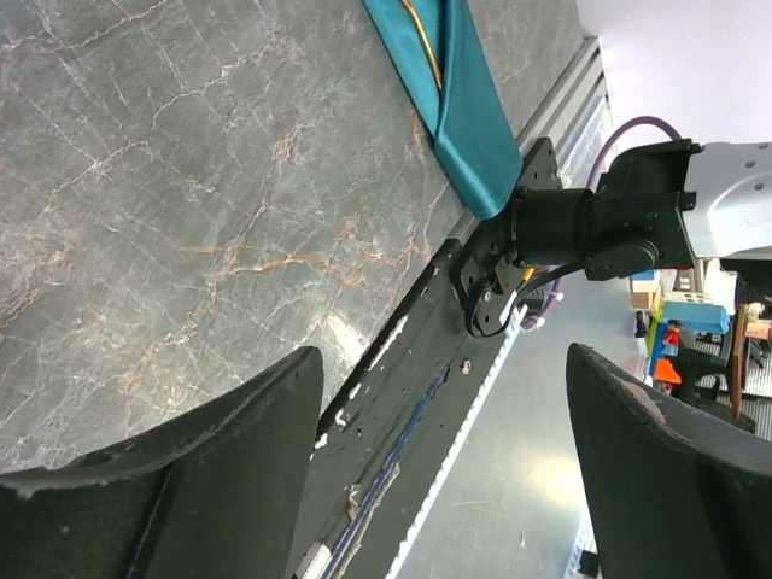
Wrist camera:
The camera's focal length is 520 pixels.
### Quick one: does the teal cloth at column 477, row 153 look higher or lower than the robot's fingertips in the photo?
higher

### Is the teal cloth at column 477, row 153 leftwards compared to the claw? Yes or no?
no

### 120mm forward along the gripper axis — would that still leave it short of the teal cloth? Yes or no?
yes

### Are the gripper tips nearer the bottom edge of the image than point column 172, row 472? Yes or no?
no

